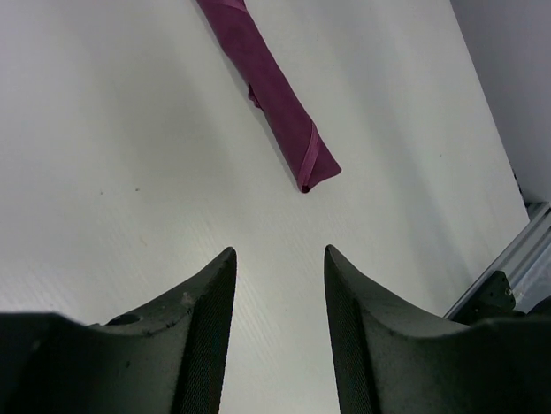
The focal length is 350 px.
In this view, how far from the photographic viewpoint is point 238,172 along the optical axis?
0.360 m

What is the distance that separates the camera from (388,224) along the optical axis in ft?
1.488

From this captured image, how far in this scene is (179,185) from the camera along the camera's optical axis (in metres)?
0.332

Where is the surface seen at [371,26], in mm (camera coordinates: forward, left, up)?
(459, -128, 242)

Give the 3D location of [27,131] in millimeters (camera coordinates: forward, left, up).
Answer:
(277, 198, 61)

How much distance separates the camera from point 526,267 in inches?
23.20

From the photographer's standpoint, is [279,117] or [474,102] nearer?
[279,117]

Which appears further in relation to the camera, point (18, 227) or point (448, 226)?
point (448, 226)

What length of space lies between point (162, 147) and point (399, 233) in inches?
12.51

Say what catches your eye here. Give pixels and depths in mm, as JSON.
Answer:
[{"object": "napkin", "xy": [263, 77], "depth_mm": 349}]

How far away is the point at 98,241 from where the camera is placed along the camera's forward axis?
0.297 meters

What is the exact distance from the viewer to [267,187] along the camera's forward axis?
37.5 centimetres

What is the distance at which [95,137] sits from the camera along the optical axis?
30.0cm

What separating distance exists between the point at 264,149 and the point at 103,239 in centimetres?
18.1

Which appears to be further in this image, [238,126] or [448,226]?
[448,226]

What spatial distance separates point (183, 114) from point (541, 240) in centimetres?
65.9

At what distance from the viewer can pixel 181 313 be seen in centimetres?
7.8

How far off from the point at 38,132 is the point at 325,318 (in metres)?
0.337
